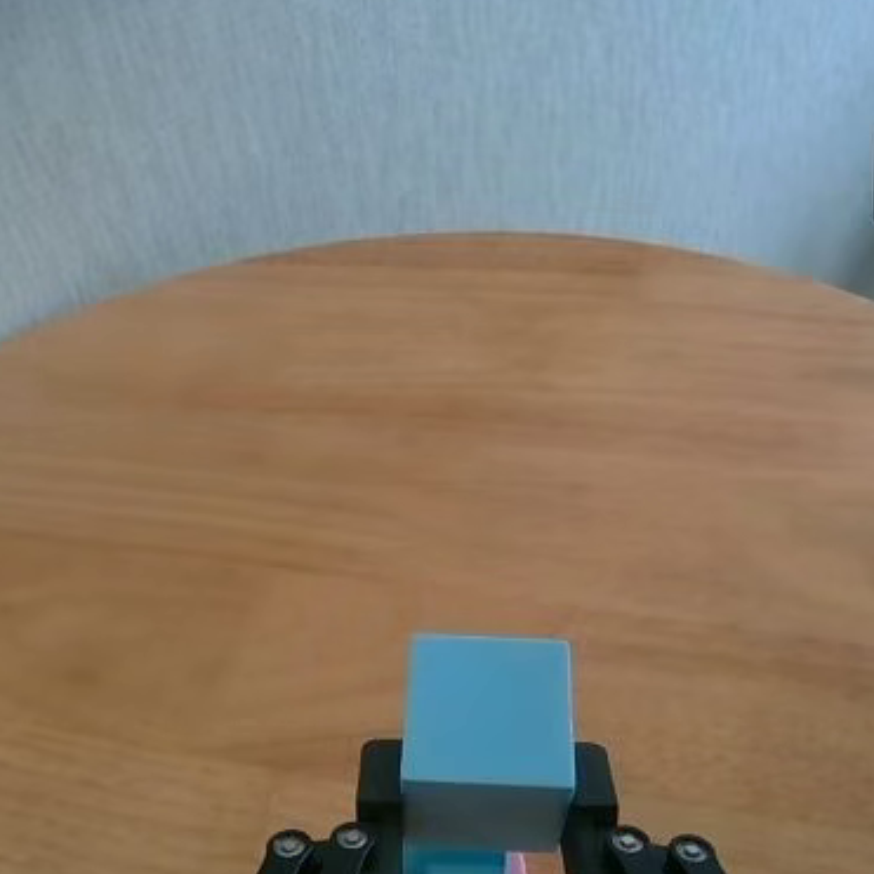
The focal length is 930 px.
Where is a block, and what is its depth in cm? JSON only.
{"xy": [486, 766], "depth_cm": 15.8}
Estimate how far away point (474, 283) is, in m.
0.437
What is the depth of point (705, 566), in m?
0.309
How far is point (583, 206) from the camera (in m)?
0.772
